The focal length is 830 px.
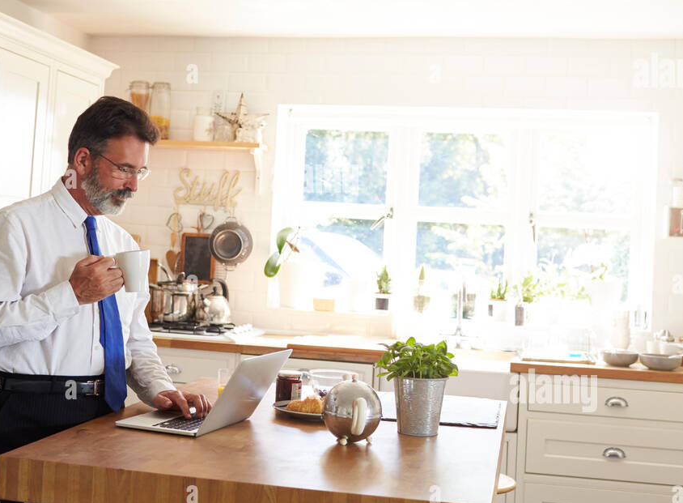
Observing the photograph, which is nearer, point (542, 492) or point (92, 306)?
point (92, 306)

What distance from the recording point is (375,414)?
1.84 meters

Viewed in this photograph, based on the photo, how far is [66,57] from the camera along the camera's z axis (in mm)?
4154

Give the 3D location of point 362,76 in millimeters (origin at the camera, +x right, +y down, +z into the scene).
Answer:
(124, -1013, 4770)

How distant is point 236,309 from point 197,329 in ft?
1.58

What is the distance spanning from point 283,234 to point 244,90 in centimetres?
90

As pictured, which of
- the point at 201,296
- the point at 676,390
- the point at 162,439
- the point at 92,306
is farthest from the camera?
the point at 201,296

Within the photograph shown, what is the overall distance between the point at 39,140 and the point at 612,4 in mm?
2811

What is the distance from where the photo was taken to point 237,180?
4.92 meters

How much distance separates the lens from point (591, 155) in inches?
187

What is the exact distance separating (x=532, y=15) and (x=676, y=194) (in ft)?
4.11

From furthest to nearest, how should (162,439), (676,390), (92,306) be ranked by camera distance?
(676,390) → (92,306) → (162,439)

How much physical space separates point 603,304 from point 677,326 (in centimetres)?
39

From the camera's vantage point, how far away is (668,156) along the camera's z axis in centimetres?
448

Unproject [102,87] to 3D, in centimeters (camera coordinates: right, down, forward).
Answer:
(-134, -92, 457)

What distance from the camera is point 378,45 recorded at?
4.75 m

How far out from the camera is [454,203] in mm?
4899

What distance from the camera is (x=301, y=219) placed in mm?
5038

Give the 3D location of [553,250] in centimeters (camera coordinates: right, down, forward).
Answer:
(120, -1, 477)

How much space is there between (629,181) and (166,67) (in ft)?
9.19

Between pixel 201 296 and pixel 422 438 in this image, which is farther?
pixel 201 296

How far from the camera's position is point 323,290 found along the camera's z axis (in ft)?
16.3

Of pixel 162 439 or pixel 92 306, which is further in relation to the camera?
pixel 92 306
